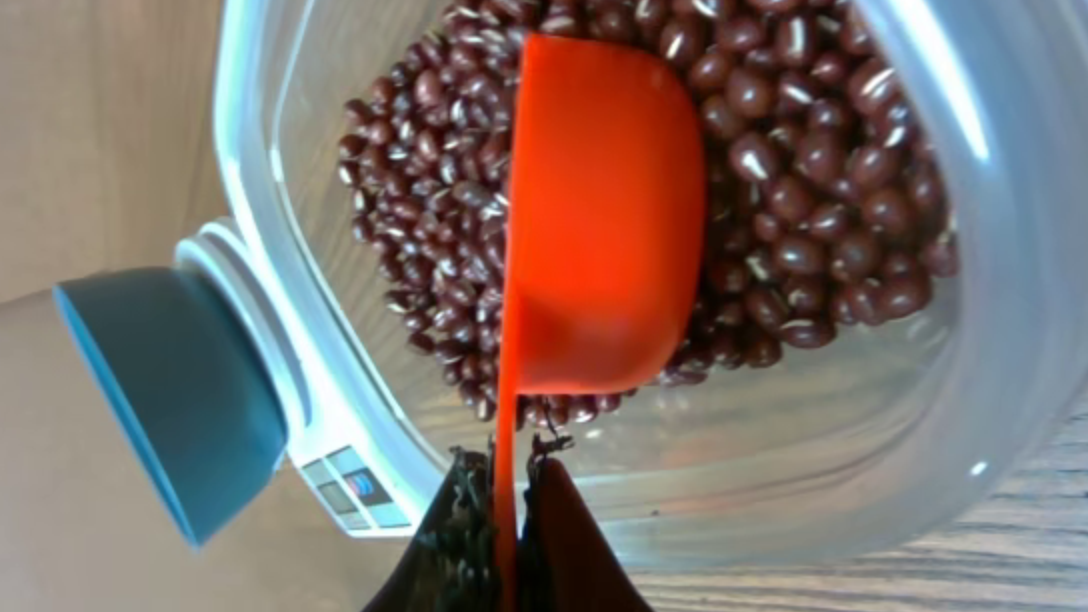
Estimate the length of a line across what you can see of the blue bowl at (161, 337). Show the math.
True size: about 13.9 cm
Edges: (124, 270), (248, 500)
Size in pixels = sqrt((248 - 124)^2 + (500 - 270)^2) = 261 px
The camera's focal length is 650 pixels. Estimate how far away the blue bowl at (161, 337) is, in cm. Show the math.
Distance from the camera = focal length * true size / size in pixels = 650 * 13.9 / 261 = 34.6 cm
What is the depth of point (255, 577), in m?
1.066
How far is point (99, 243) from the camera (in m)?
0.903
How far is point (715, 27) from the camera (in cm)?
9.7
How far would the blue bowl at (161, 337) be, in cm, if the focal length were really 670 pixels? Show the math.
Distance from the camera = focal length * true size / size in pixels = 670 * 13.9 / 261 = 35.7 cm
